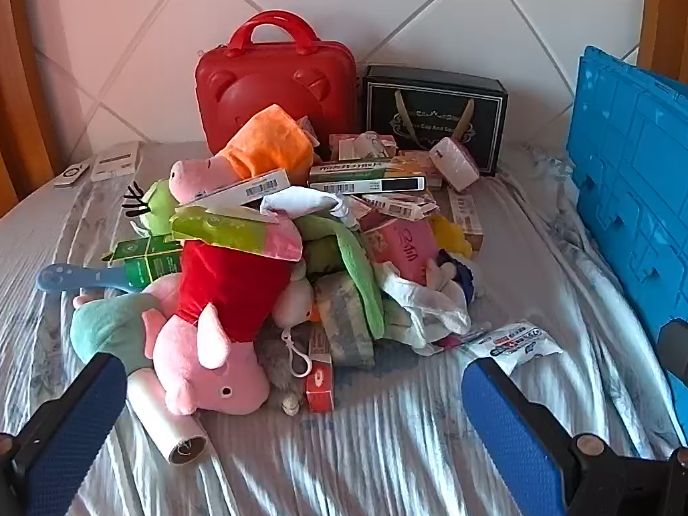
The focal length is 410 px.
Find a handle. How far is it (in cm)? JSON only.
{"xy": [272, 19], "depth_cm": 74.6}
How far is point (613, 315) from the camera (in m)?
0.471
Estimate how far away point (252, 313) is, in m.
0.414
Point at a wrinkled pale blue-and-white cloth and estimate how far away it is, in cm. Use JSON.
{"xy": [326, 490], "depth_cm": 34.3}
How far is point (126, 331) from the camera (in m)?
0.427
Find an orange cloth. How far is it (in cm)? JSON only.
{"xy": [269, 146], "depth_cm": 57.8}
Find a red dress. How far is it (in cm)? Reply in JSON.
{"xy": [235, 284], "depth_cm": 40.5}
